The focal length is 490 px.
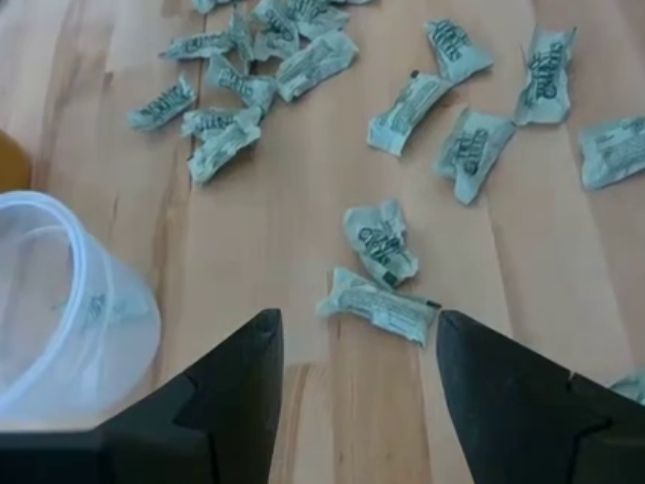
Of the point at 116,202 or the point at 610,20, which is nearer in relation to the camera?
the point at 610,20

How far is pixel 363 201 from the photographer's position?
0.275 m

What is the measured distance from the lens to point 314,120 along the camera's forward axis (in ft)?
1.005

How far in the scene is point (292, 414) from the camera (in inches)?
9.37

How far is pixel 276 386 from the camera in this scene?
9.6cm

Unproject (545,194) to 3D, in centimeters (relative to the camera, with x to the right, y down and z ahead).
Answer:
(11.2, -2.4, 24.7)

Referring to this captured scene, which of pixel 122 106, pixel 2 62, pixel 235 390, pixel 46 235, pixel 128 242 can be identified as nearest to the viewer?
pixel 235 390

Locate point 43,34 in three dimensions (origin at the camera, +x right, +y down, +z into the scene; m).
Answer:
(-0.248, -0.184, 0.430)

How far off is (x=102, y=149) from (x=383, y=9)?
0.716ft

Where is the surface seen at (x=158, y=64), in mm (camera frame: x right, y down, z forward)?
(-124, -135, 371)

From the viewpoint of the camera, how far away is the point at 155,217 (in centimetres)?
31.1

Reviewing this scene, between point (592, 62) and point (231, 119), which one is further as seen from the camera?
point (231, 119)

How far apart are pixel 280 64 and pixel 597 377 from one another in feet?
0.853

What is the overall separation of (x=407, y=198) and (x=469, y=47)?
3.86 inches

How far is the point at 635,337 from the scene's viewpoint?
21.1 centimetres

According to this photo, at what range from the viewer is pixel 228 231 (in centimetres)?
29.2

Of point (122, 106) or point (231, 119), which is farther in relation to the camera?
point (122, 106)

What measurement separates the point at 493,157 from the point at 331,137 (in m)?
0.095

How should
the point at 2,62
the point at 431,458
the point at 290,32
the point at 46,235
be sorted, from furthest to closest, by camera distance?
the point at 2,62, the point at 290,32, the point at 46,235, the point at 431,458

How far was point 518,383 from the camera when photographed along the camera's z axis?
7.2 cm

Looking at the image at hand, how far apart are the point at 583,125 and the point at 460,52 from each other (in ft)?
0.262

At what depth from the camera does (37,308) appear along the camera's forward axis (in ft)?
1.019

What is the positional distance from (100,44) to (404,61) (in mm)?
256
